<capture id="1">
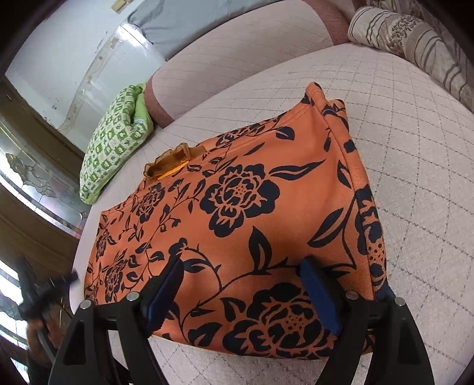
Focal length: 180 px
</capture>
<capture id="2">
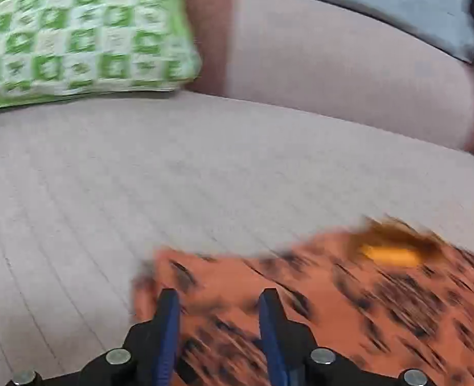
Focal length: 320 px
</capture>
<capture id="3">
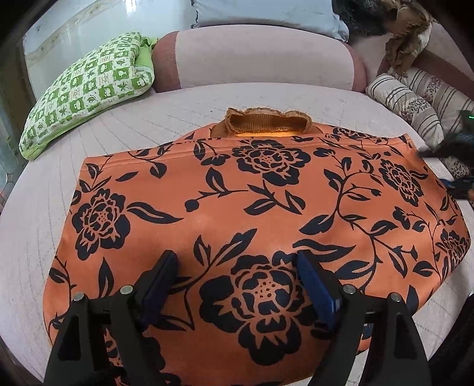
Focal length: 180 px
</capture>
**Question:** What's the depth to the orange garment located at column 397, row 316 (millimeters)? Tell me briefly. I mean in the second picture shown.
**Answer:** 232mm.

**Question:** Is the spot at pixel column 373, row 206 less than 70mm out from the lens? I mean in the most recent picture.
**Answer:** no

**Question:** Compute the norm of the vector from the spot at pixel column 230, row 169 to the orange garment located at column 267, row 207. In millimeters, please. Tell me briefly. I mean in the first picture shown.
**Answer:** Looks like 70mm.

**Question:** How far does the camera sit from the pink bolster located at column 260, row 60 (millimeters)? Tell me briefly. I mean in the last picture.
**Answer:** Approximately 429mm.

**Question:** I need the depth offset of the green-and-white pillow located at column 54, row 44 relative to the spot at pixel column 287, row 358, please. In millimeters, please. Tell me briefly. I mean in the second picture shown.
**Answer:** By about 274mm.

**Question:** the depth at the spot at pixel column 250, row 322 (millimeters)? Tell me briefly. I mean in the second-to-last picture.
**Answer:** Looks like 205mm.

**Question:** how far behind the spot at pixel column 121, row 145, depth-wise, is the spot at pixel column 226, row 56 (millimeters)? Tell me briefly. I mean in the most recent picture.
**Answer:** Just about 168mm.

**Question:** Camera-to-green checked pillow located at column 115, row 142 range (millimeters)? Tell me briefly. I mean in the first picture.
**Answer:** Around 532mm.

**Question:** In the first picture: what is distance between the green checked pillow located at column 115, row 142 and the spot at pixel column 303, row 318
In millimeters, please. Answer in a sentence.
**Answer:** My estimate is 735mm.

